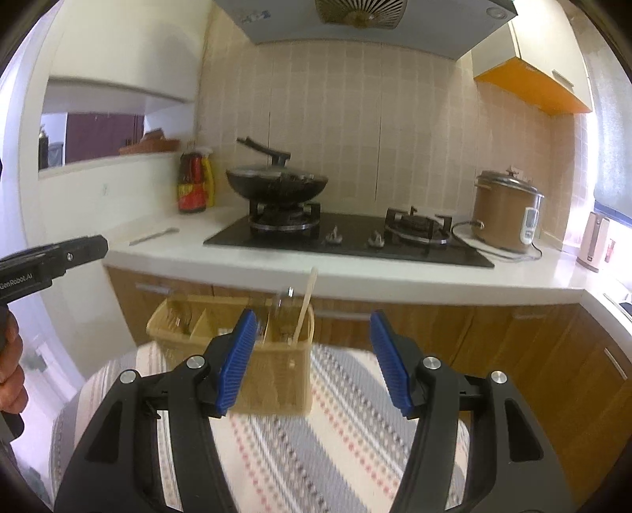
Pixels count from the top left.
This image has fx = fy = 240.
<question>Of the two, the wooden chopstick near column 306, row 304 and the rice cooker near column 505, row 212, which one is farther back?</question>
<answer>rice cooker</answer>
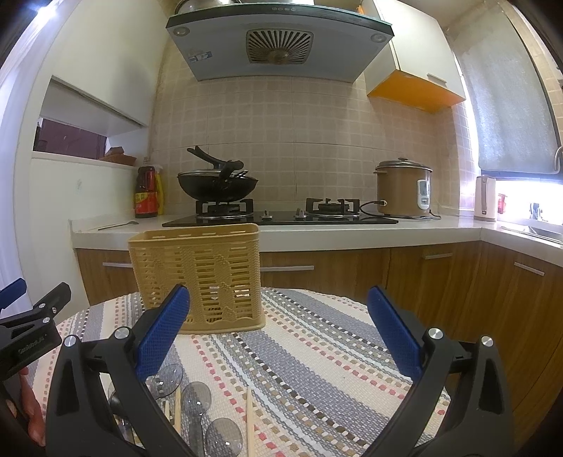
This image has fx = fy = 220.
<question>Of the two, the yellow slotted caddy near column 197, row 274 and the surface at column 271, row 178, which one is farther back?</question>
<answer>surface at column 271, row 178</answer>
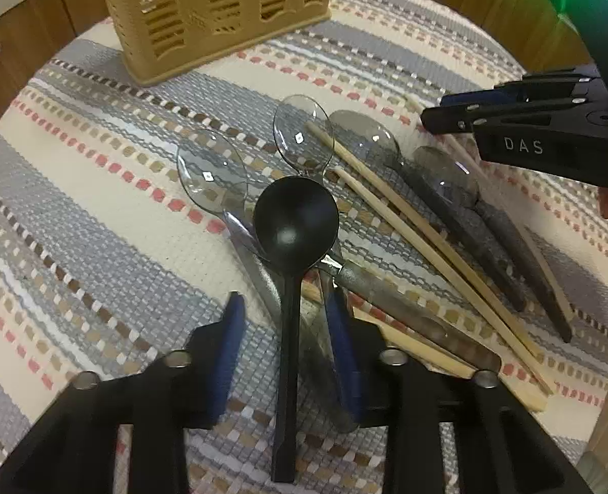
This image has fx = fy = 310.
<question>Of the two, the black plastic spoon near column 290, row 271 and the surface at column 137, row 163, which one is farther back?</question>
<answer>surface at column 137, row 163</answer>
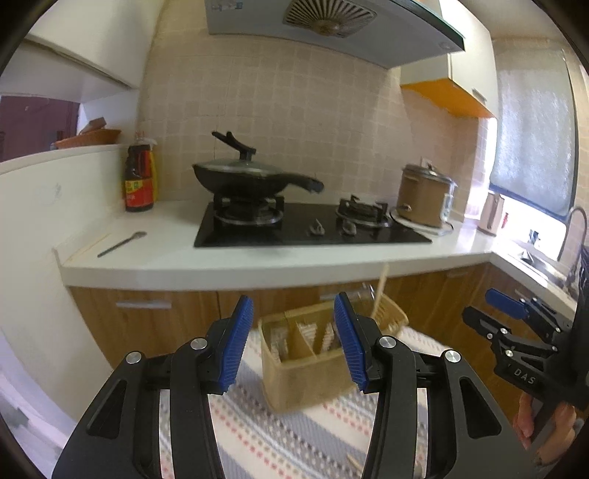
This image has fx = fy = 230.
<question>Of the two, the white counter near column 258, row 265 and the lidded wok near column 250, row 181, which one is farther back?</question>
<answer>lidded wok</answer>
